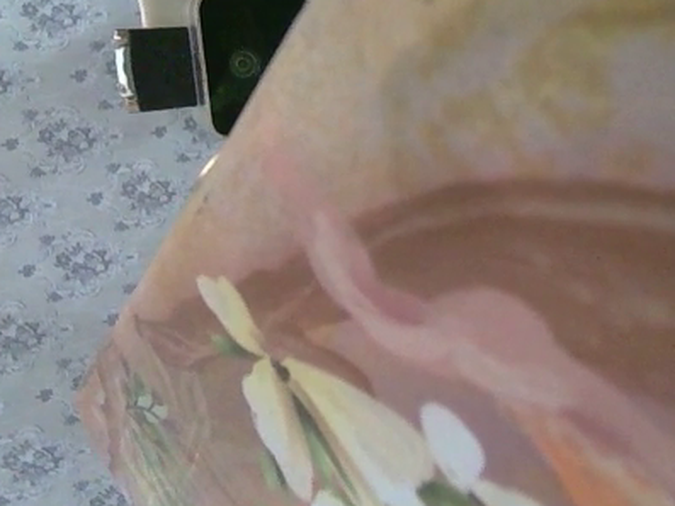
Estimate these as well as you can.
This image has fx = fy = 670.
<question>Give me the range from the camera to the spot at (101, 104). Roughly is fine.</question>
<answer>roughly 641 mm</answer>
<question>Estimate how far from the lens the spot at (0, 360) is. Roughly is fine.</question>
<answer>roughly 641 mm</answer>
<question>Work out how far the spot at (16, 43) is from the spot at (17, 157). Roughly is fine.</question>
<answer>roughly 104 mm</answer>
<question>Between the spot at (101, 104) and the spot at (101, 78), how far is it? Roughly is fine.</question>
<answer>roughly 24 mm</answer>
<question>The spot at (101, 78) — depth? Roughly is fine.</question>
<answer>roughly 639 mm</answer>
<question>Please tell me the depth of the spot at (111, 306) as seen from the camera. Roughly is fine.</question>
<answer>roughly 661 mm</answer>
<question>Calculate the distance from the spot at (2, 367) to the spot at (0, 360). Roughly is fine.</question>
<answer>roughly 6 mm</answer>
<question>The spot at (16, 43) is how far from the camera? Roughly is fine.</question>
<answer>roughly 618 mm</answer>
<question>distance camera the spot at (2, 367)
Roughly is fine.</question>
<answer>roughly 642 mm</answer>
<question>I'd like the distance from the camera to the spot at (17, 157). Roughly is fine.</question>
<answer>roughly 628 mm</answer>
